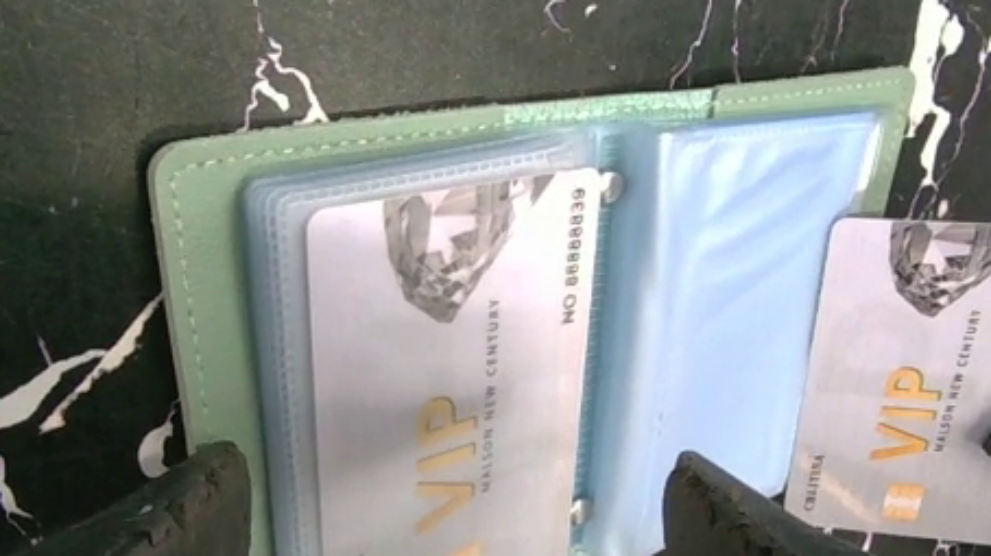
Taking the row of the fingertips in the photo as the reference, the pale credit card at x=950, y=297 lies above it.
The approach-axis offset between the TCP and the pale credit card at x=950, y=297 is 5.4 cm.
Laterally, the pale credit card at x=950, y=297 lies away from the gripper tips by 10.5 cm right.
